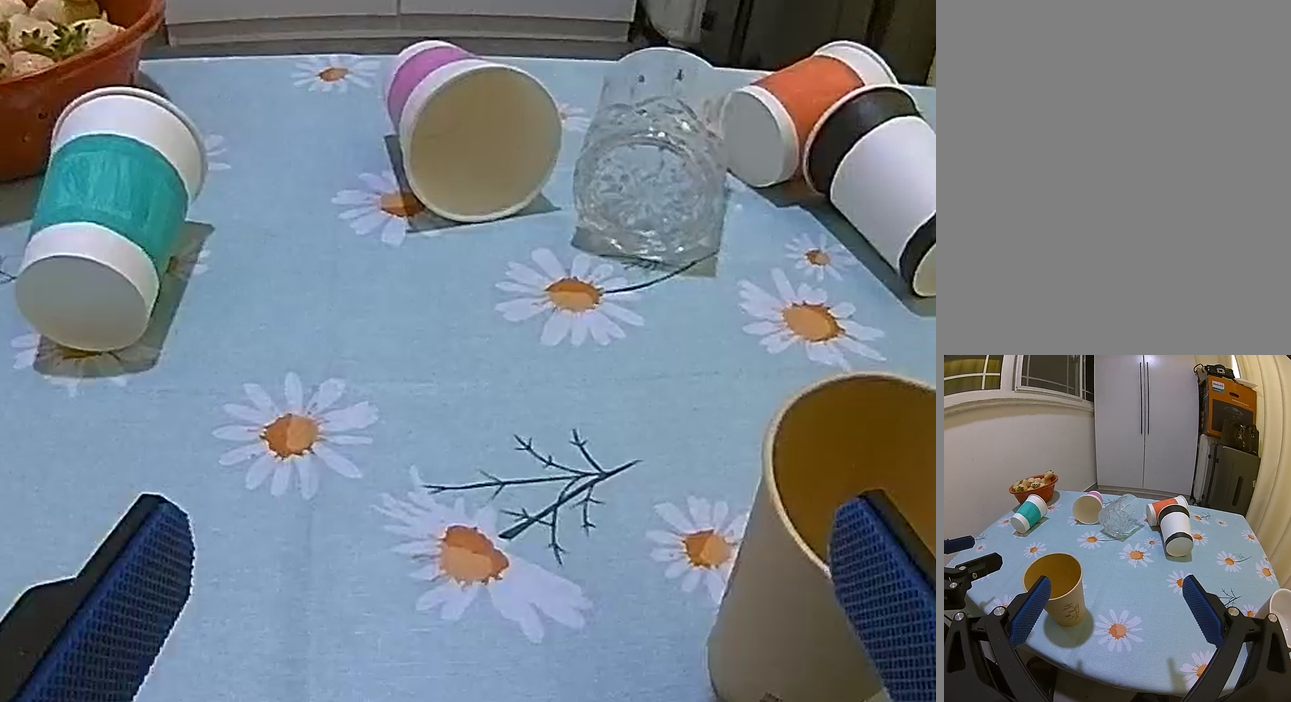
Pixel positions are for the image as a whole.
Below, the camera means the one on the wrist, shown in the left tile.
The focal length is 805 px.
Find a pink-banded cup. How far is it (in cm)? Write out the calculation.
Pixel: (474, 145)
Edges: (436, 215), (493, 60)
Span in pixels = sqrt((493 - 436)^2 + (215 - 60)^2) = 165 px
Actual span: about 7.5 cm
Distance from the camera = focal length * actual span / span in pixels = 805 * 7.5 / 165 = 36.6 cm
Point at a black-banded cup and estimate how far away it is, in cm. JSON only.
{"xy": [904, 192], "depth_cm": 34.4}
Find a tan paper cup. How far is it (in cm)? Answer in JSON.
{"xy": [786, 624], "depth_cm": 15.9}
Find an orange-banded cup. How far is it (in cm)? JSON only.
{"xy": [800, 113], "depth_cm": 39.2}
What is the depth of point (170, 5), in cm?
152.3
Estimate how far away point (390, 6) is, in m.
1.61
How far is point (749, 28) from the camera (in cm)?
128.3
